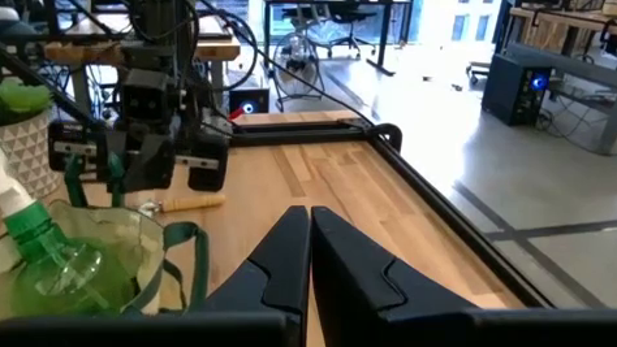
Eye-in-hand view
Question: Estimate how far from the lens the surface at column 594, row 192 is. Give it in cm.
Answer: 246.4cm

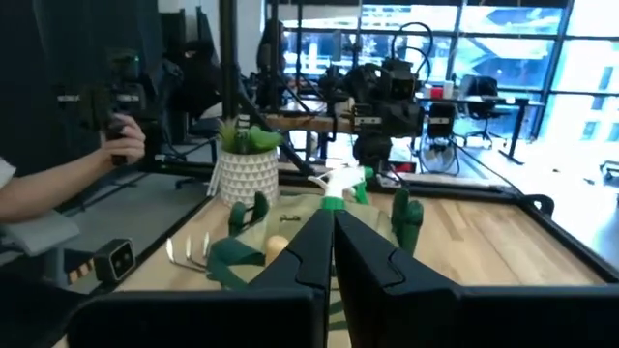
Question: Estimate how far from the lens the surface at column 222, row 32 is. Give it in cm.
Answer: 72.1cm

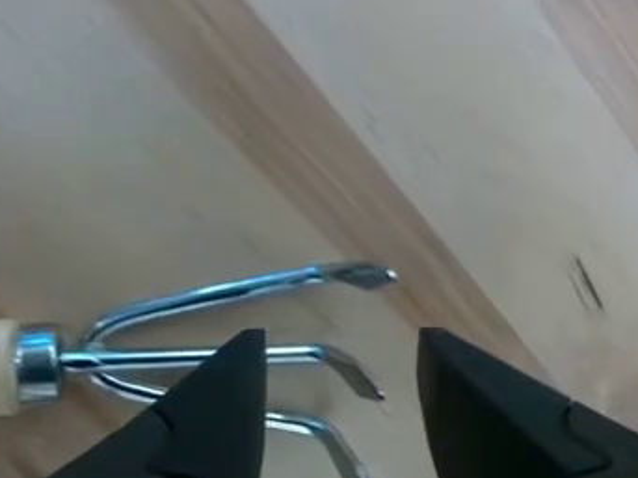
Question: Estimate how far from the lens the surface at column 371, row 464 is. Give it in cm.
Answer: 13.0cm

